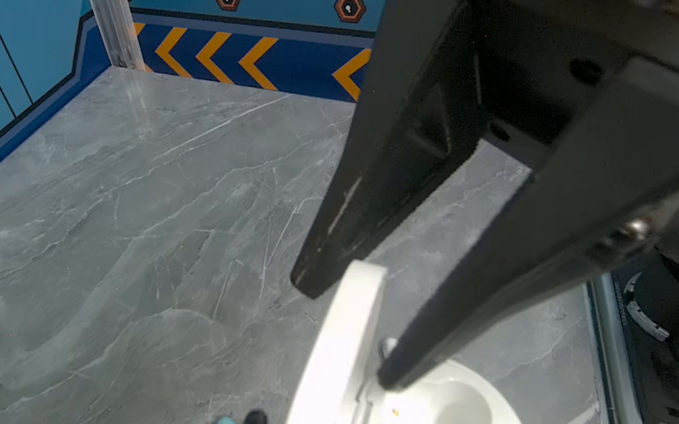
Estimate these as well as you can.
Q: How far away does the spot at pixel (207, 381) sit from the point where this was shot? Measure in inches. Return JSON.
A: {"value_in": 15.2}
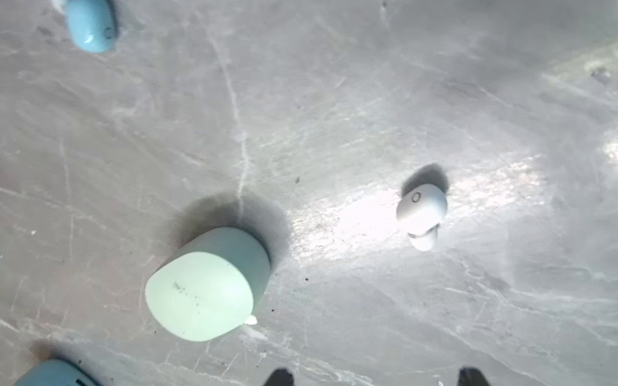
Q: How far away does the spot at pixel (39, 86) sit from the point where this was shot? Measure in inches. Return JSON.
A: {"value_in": 8.3}
